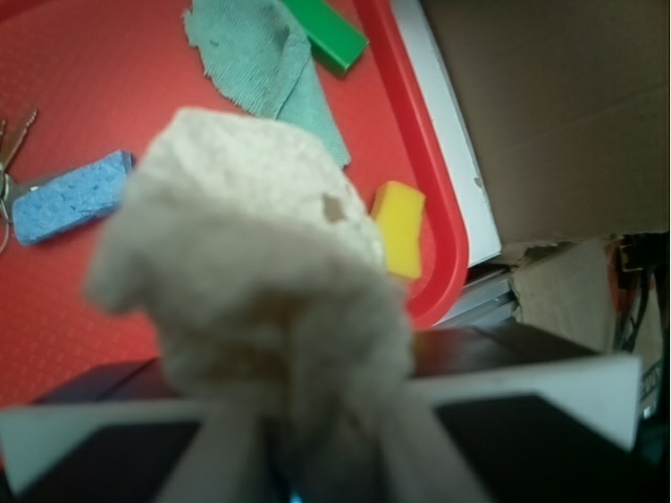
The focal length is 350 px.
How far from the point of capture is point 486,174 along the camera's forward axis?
276 millimetres

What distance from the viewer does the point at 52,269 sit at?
0.20 m

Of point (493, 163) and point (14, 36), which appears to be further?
point (493, 163)

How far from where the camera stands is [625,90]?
16.7 centimetres

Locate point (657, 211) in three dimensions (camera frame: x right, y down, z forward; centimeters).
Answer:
(19.2, -2.6, 17.6)

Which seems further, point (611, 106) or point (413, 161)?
point (413, 161)

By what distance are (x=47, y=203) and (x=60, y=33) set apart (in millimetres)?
116

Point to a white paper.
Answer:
(252, 262)

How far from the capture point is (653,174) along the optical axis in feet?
0.56

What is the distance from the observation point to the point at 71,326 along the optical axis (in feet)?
0.66

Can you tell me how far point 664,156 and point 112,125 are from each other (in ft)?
1.04

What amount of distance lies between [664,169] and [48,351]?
366 millimetres

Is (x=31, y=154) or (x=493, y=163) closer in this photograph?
(x=31, y=154)

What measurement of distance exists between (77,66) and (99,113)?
3.5cm

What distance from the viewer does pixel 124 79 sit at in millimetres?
209

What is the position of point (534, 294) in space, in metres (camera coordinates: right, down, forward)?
(0.184, 0.033, 0.288)

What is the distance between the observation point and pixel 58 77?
0.20 meters

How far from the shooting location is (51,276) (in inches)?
7.78
